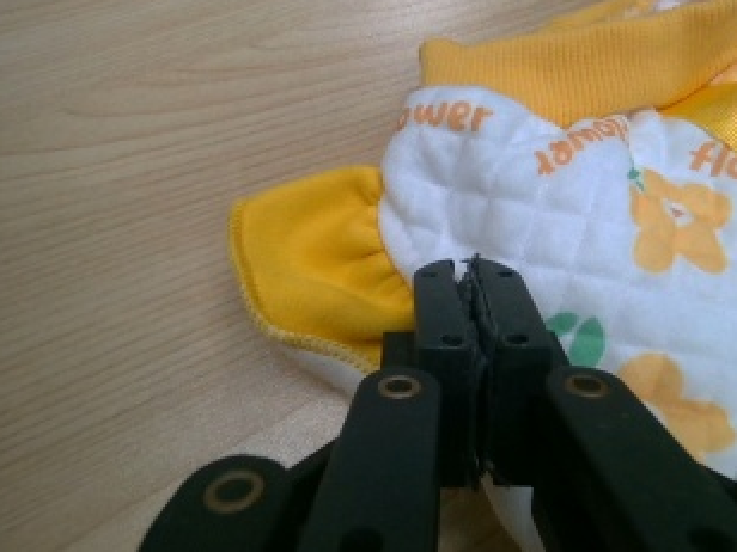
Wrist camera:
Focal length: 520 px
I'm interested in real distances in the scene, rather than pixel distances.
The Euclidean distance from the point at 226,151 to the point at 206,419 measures 7 centimeters.
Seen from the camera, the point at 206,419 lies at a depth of 11 centimeters.
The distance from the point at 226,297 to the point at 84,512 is 5 centimeters.
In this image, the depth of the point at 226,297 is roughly 12 centimeters.
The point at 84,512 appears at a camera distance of 10 centimeters.
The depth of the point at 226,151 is 14 centimeters.
